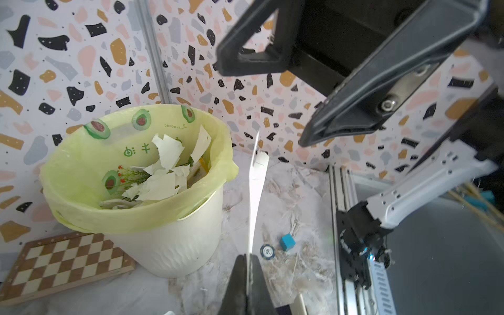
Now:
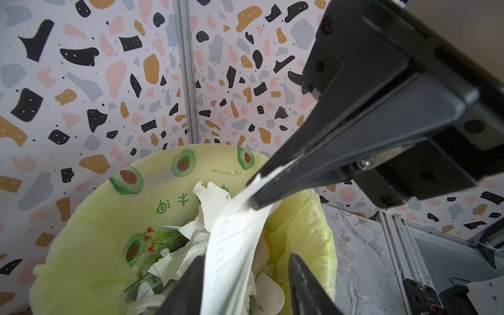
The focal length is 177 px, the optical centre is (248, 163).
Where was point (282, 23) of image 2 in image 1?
[225, 3]
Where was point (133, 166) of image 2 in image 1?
[101, 119]
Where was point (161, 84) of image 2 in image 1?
[130, 65]
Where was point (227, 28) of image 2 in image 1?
[181, 10]
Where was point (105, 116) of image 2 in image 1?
[82, 92]
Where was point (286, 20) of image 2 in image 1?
[228, 1]
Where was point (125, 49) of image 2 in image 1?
[92, 35]
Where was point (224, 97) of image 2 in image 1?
[189, 74]
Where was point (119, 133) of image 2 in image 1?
[96, 107]
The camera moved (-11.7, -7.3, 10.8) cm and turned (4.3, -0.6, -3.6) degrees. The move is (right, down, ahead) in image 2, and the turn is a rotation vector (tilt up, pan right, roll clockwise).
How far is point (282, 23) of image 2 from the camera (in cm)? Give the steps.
Same point in image 1: (225, 3)
Lens distortion: small, but non-square pixels can throw off triangulation
Estimated depth ≈ 43.3 cm
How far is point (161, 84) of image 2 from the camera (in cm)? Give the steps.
Same point in image 1: (130, 65)
Lens distortion: small, but non-square pixels can throw off triangulation
Estimated depth ≈ 50.1 cm
